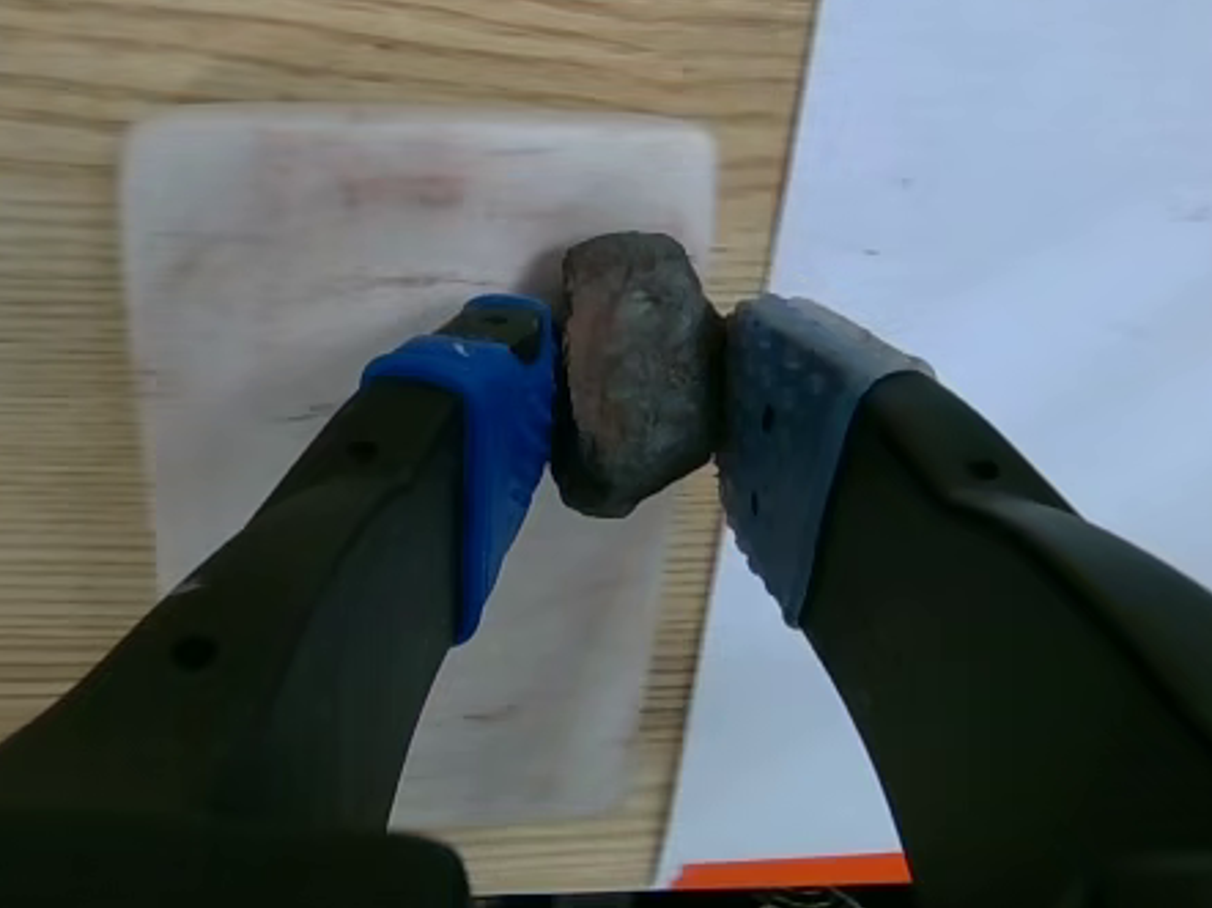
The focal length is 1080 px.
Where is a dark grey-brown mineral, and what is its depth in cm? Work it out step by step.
Pixel: (637, 374)
Edges: (562, 373), (721, 376)
Apparent span = √((721 − 562)² + (376 − 373)²) = 159 px
Real span ≈ 2.1 cm
Depth = focal length × real span / apparent span = 1080 × 2.1 / 159 = 14.3 cm
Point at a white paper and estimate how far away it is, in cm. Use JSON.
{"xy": [1084, 198], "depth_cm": 13.1}
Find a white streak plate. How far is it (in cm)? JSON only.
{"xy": [319, 286], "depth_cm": 11.8}
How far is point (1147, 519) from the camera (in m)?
0.155
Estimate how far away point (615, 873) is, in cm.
17.6
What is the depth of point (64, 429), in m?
0.132
